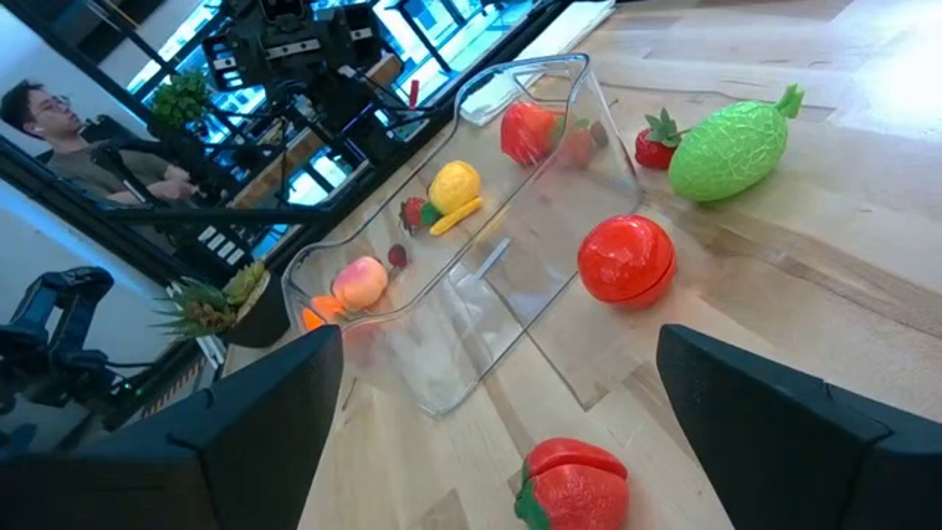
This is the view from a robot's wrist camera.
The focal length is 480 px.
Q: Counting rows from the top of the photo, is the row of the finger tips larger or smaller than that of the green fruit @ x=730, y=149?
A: larger
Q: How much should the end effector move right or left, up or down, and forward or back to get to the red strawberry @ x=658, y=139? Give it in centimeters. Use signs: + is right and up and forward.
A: [+12.0, +1.9, +24.6]
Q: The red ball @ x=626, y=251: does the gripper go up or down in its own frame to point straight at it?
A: down
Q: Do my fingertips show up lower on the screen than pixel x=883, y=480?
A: no
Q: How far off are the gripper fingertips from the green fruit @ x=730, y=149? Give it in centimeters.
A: 21.8
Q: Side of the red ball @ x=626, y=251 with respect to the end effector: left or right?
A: right
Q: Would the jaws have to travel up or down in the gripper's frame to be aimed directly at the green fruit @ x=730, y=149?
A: up
